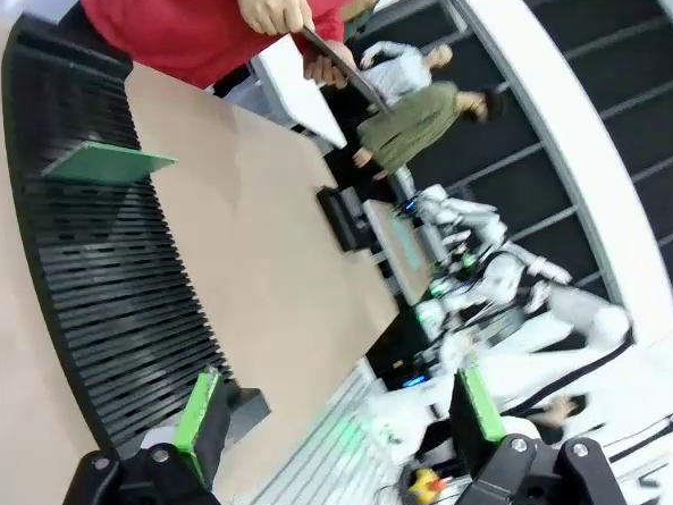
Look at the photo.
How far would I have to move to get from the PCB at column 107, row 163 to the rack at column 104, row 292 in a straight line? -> 11.5 cm
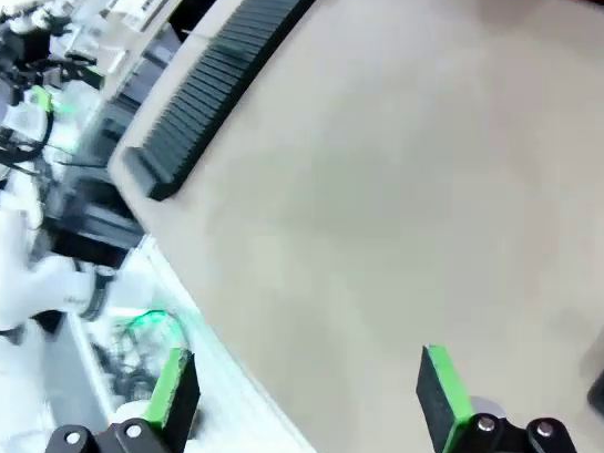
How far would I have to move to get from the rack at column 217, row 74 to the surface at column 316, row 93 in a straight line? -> 22.4 cm
